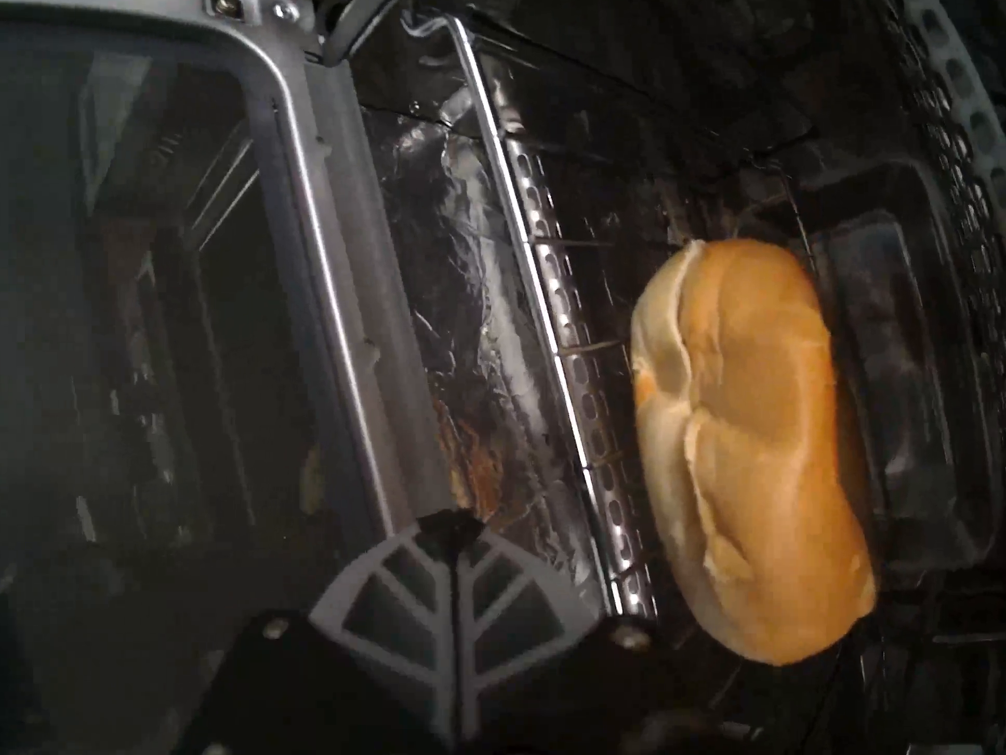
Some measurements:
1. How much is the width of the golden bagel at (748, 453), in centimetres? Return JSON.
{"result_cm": 3.9}
